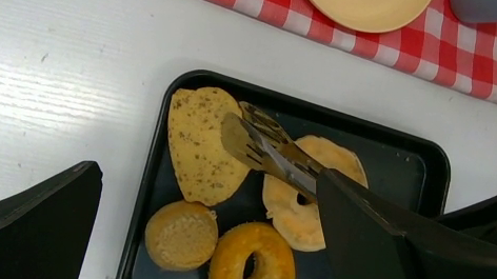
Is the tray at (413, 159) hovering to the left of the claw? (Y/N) N
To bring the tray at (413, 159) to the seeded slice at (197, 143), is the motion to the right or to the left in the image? left
